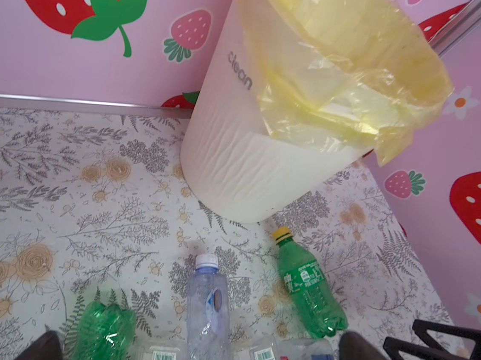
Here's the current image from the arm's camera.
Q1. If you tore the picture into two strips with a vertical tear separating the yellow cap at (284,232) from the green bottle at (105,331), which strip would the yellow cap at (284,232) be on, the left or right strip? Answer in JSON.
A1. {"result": "right"}

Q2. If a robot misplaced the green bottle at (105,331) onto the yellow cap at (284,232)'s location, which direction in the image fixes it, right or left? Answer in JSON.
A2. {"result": "left"}

